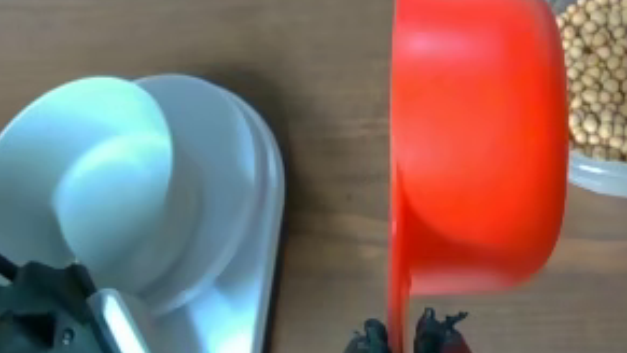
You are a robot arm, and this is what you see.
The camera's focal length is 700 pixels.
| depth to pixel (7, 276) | 0.30 metres. |
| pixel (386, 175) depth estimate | 0.38 metres. |
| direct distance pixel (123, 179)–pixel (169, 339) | 0.09 metres. |
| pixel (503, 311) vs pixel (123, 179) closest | Pixel (503, 311). |
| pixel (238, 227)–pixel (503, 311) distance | 0.14 metres. |
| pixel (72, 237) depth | 0.40 metres. |
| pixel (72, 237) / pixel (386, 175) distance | 0.17 metres. |
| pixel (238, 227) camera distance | 0.36 metres. |
